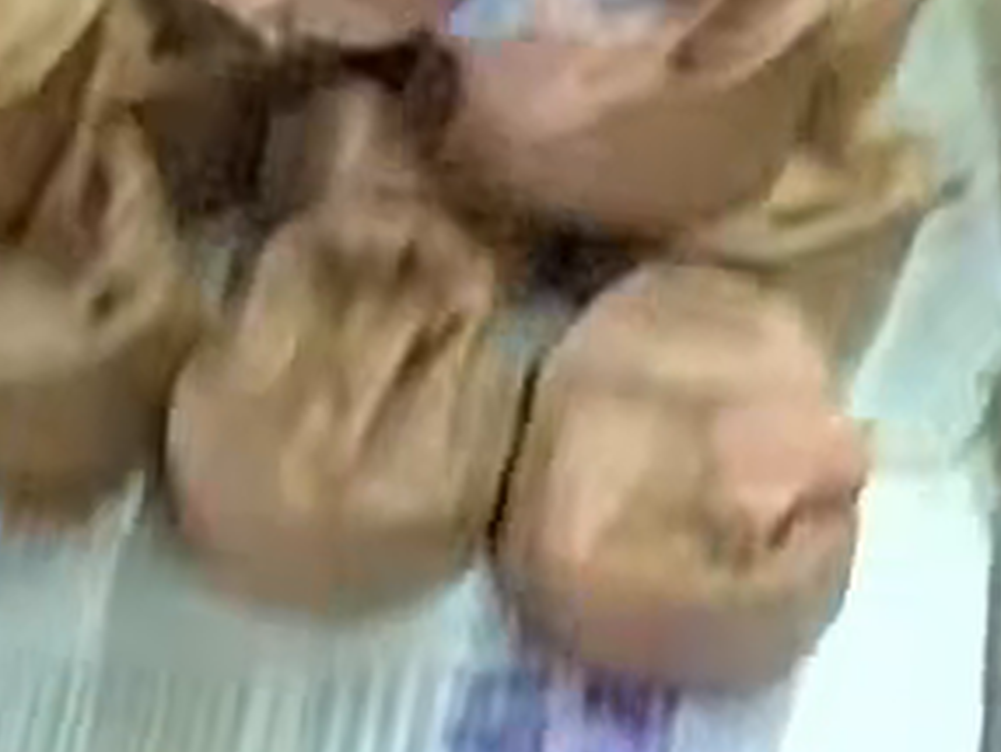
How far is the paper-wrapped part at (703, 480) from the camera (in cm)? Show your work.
Opposite edges: (689, 264), (689, 693)
Real span ≈ 9.1 cm
Apparent span = 693 - 264 = 429 px
Focal length ≈ 2580 px
Distance from the camera = focal length * real span / apparent span = 2580 * 9.1 / 429 = 54.7 cm
